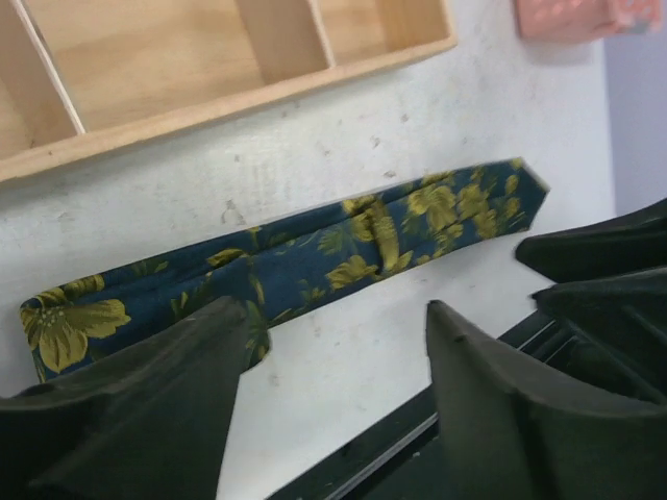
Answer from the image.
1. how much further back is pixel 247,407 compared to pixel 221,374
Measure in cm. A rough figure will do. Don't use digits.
Eleven centimetres.
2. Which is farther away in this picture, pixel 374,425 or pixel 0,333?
Pixel 374,425.
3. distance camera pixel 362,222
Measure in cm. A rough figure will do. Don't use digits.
Twenty-seven centimetres.
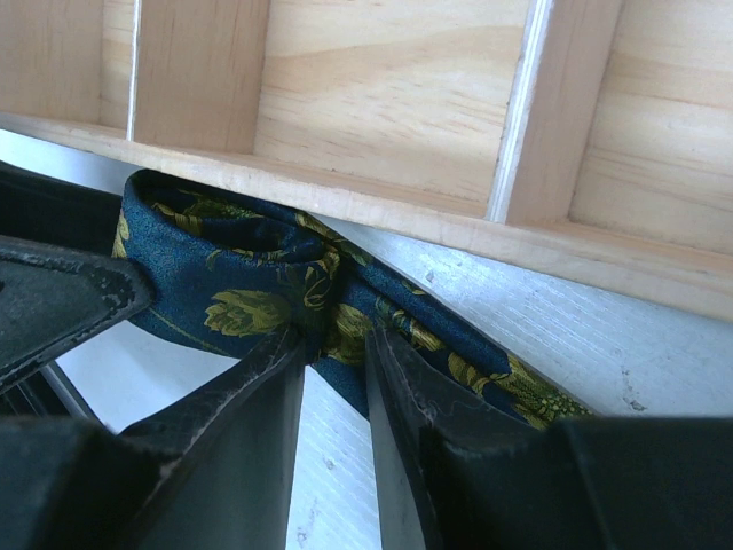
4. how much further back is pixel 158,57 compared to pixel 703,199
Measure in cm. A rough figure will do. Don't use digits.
Three centimetres.
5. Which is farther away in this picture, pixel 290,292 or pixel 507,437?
Pixel 290,292.
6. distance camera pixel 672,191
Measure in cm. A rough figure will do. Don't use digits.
Eleven centimetres.
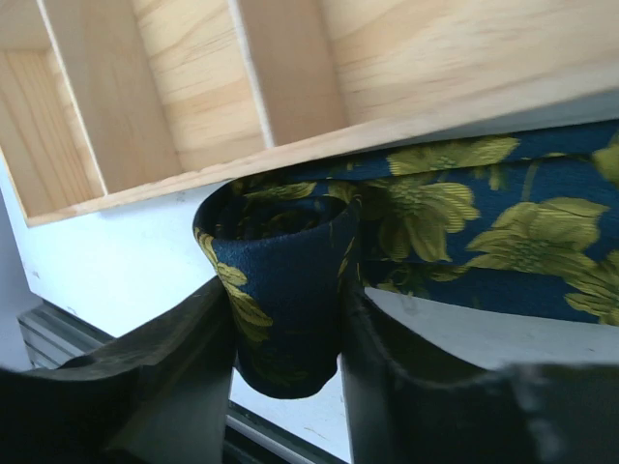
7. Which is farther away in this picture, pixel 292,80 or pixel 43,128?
Pixel 43,128.
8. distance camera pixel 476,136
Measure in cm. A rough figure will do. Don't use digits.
Fourteen centimetres.
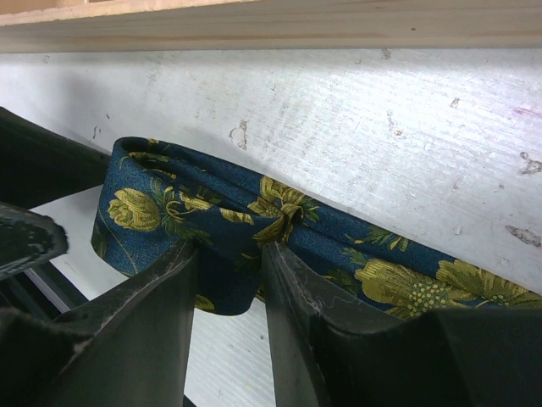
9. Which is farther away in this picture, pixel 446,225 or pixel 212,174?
Pixel 212,174.
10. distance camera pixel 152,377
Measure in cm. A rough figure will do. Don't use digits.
Seven centimetres.
